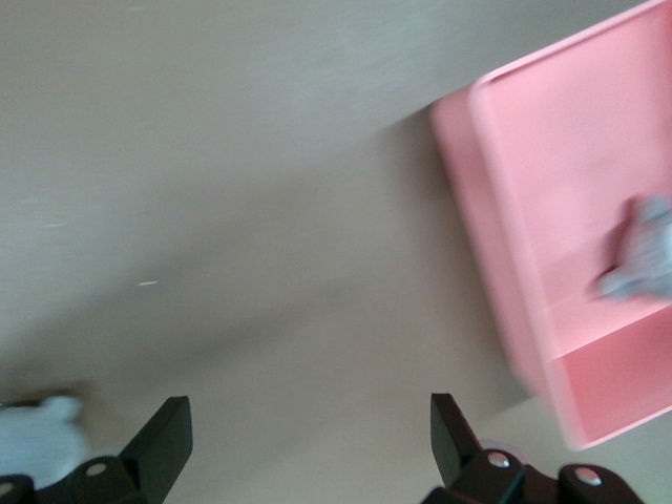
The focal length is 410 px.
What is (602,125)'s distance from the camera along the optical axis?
14.65 inches

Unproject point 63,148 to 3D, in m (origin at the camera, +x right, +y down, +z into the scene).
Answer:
(-0.214, -0.082, 0.313)

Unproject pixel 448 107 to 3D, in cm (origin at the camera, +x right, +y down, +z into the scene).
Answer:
(8.5, -11.2, 31.1)

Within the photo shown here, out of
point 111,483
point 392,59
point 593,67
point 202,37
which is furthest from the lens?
point 593,67

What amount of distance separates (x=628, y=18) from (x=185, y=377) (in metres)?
0.504

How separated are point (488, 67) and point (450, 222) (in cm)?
13.5

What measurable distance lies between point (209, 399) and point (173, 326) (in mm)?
84

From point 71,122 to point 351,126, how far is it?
218 mm

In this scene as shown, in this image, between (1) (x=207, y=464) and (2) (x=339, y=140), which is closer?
(2) (x=339, y=140)

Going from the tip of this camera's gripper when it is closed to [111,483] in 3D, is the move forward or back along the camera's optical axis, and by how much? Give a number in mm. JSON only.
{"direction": "back", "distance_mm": 67}

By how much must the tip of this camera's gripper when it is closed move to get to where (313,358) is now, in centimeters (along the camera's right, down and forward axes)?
(-1.4, 4.2, 23.2)

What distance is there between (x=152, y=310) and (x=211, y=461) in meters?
0.174

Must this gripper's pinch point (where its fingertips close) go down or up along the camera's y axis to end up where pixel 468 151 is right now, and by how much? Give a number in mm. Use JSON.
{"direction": "up", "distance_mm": 135}

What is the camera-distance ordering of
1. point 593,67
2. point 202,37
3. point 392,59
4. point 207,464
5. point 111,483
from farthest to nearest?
point 207,464 > point 593,67 > point 392,59 > point 202,37 > point 111,483

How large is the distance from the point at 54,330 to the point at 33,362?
0.122ft

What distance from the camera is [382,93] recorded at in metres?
0.336

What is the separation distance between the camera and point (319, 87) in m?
0.328

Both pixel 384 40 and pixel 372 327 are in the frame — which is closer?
pixel 384 40

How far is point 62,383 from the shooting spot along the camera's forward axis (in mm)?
365

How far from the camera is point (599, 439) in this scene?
1.141ft

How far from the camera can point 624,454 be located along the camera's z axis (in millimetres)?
494

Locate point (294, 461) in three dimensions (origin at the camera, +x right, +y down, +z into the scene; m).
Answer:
(-0.046, 0.220, 0.427)

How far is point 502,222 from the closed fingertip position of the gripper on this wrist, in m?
0.201

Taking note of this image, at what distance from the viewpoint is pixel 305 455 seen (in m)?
0.427

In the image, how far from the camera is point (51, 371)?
1.183 feet

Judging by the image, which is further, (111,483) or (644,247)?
(644,247)

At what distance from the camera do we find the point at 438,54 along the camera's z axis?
334 mm
